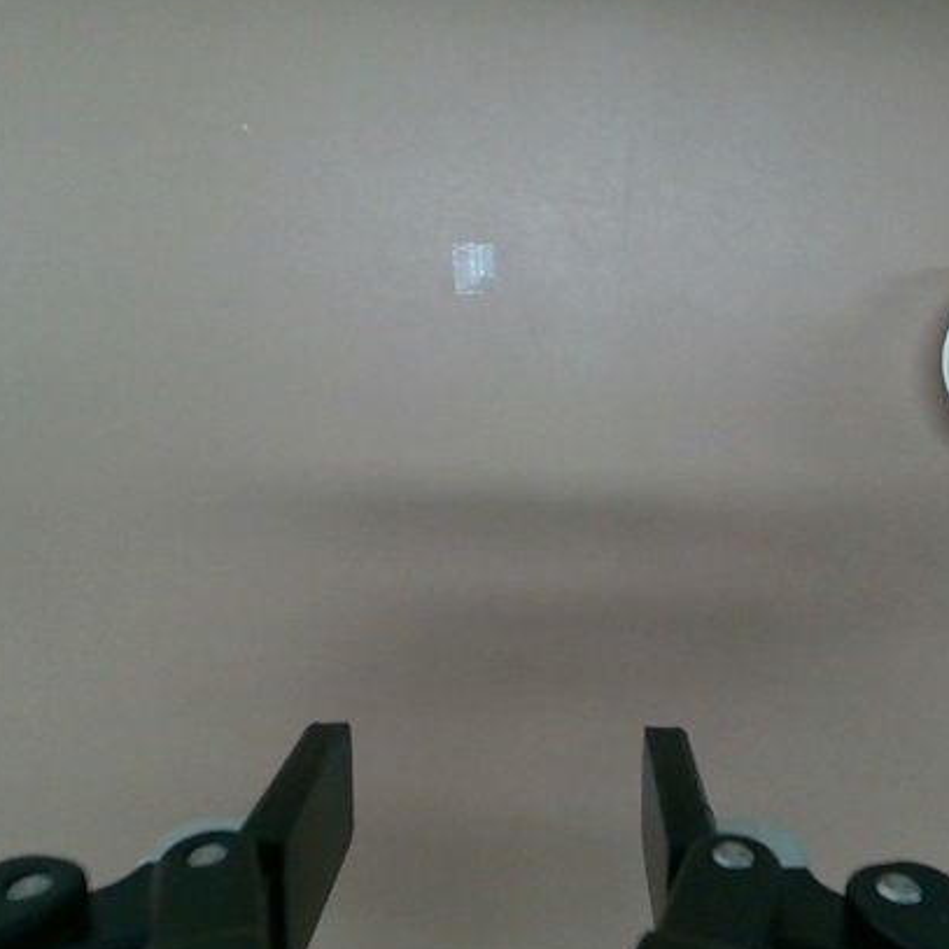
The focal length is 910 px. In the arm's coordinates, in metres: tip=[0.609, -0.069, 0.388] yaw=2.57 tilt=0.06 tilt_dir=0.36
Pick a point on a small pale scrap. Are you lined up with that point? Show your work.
Small pale scrap: pixel (469, 257)
Going straight down, the gripper lands at: (558, 446)
Error right in the image ≈ -0.051 m
Error up in the image ≈ 0.115 m
Image right, in the arm's axes = (cos(yaw), sin(yaw)) = (cos(2.57), sin(2.57)) = (-0.841, 0.541)
Image up, in the arm's axes = (-sin(yaw), cos(yaw)) = (-0.541, -0.841)
Move = error right * image right + error up * image up = -0.051 * (-0.841, 0.541) + 0.115 * (-0.541, -0.841) = (-0.019, -0.124) m
Goal = tip + move = (0.609, -0.069) + (-0.019, -0.124) = (0.590, -0.193) m
Length of the move = sqrt((-0.019)^2 + (-0.124)^2) = 0.125 m
Lined up (within 0.02 m)? 0.125 >= 0.02, so no
